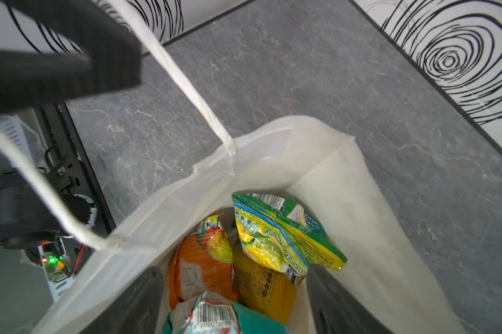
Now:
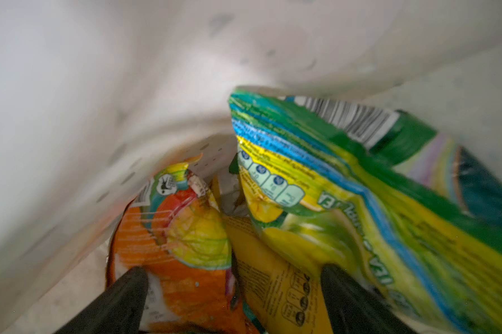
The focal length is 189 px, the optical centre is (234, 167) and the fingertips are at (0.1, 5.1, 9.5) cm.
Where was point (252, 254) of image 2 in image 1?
[242, 264]
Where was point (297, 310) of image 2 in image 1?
[263, 290]
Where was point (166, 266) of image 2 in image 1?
[205, 260]
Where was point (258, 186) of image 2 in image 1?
[242, 225]
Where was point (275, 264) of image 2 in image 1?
[253, 268]
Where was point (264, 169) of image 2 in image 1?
[243, 217]
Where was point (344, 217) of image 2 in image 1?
[274, 238]
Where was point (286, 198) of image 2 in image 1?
[252, 229]
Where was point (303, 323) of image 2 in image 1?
[265, 295]
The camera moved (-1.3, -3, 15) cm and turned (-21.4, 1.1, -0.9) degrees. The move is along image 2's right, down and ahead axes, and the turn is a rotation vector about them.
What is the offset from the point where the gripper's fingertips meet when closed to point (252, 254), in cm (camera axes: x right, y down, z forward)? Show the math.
In image 1: (242, 264)
Lens distortion: small, but non-square pixels can throw off triangulation
Depth ≈ 11.8 cm
Right of the camera ≈ 1.1 cm
Down from the camera ≈ 5.1 cm
From the fingertips = (right, down, depth) - fingertips = (1.1, 5.1, 11.8) - (0.1, 5.1, 9.5) = (1.0, 0.0, 2.3) cm
Between the fingers? no
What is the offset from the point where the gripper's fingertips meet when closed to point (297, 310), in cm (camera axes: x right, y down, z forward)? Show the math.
In image 1: (263, 290)
Lens distortion: small
With the camera's turn undone = (263, 290) rotated by (21.4, -1.1, 0.9) degrees = (254, 206)
Disparity in y = 206 - 310 = -104 px
Pixels from centre = 206 - 167 = 39 px
Depth = (focal length * move down - pixels from centre * move ahead) / disparity = (189 * (-3) - 39 * 15) / (-104) = (-567 - 585) / (-104) = -1152 / (-104) = 11.1 cm
Right of the camera ≈ 3.7 cm
Down from the camera ≈ 7.9 cm
From the fingertips = (right, down, depth) - fingertips = (3.7, 7.9, 11.1) - (0.1, 5.1, 9.5) = (3.6, 2.8, 1.6) cm
Between the fingers? no
